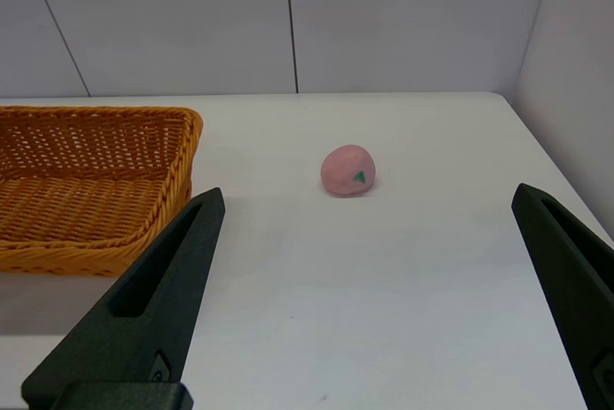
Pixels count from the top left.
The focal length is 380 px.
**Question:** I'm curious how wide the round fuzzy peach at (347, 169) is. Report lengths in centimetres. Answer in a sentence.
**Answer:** The real-world width of the round fuzzy peach at (347, 169) is close to 6.1 centimetres.

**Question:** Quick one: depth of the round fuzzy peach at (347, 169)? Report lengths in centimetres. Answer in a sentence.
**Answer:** The camera sees the round fuzzy peach at (347, 169) at a depth of 40.9 centimetres.

